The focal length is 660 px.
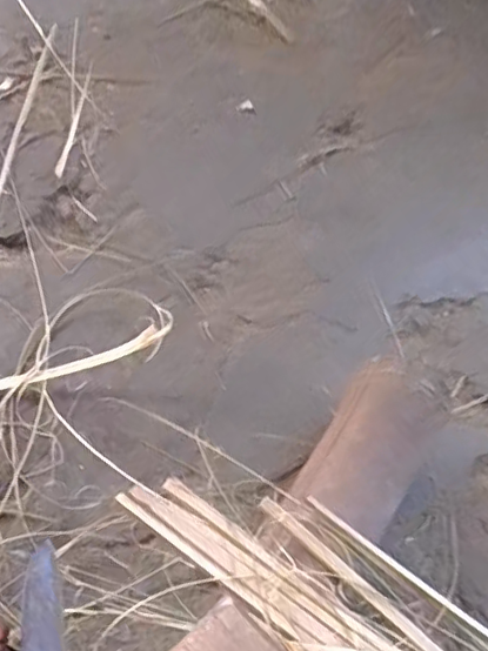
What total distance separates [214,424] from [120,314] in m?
0.171

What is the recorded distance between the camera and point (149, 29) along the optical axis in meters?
1.120

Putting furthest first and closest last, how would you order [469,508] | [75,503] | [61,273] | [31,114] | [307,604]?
[31,114]
[61,273]
[469,508]
[75,503]
[307,604]

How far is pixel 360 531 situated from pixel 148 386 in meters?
0.286

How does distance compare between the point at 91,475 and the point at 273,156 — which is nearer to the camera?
the point at 91,475

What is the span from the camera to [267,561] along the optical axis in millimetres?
539

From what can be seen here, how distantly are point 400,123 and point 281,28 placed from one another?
0.245m

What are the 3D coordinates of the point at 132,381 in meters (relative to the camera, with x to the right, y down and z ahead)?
(-0.127, 0.066, 0.742)

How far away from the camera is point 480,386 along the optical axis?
2.763 feet

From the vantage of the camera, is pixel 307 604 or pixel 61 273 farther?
pixel 61 273

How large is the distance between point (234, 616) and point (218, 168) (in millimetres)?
659

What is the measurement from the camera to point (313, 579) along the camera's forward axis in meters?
0.539

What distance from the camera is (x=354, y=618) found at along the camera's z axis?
1.721 ft

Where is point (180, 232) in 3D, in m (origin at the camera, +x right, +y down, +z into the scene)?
(-0.087, -0.109, 0.896)

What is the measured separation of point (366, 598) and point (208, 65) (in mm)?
824

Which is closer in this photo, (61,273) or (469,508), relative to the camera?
(469,508)

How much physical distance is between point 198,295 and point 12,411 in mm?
277

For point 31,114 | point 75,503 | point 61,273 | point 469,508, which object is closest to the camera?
point 75,503

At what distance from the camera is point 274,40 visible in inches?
45.81

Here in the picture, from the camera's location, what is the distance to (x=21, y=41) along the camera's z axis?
41.67 inches

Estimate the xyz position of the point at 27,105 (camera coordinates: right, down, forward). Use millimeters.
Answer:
(-309, -295, 990)

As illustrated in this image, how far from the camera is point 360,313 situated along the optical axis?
867 mm

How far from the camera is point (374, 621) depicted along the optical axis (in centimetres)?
52.9
